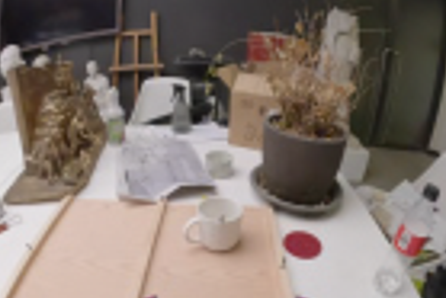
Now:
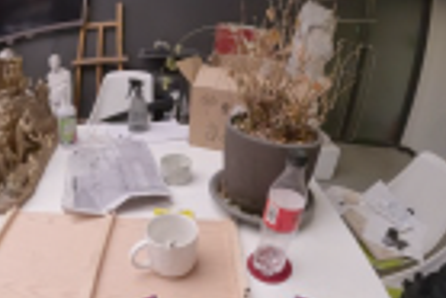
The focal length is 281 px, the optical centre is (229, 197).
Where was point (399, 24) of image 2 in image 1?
[422, 27]
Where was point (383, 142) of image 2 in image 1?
[412, 146]
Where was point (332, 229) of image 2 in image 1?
[358, 217]
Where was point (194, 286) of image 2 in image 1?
[237, 259]
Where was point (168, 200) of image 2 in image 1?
[213, 190]
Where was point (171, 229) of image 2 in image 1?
[219, 210]
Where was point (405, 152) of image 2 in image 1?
[433, 155]
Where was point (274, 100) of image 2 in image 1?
[305, 103]
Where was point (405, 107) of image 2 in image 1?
[432, 110]
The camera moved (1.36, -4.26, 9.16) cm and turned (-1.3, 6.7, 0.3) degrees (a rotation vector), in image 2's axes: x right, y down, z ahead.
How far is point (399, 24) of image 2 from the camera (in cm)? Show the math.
Match in image 1: (422, 27)
Lens distortion: too large to triangulate
Depth ≈ 253.2 cm
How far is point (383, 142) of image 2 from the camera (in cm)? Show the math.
Match in image 1: (412, 146)
Lens distortion: too large to triangulate
Depth ≈ 353.8 cm
